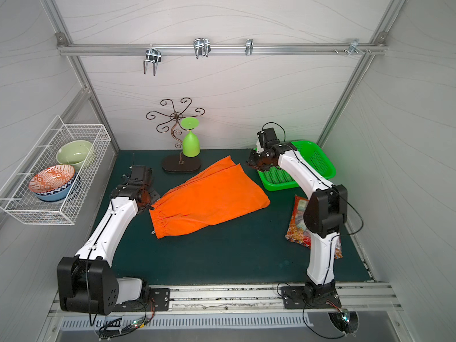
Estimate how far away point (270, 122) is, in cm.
76.9
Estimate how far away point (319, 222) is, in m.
0.545
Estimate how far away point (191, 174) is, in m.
1.118
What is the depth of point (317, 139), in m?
1.222
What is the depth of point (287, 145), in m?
0.702
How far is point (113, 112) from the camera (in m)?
1.072
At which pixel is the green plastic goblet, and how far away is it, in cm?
(191, 147), 94.0 cm
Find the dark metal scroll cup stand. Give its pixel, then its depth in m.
(181, 163), 1.150 m
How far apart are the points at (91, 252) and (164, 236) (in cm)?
47.3
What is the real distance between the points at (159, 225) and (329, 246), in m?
0.622
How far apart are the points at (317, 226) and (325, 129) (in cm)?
77.8
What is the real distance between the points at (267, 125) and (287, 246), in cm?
51.8
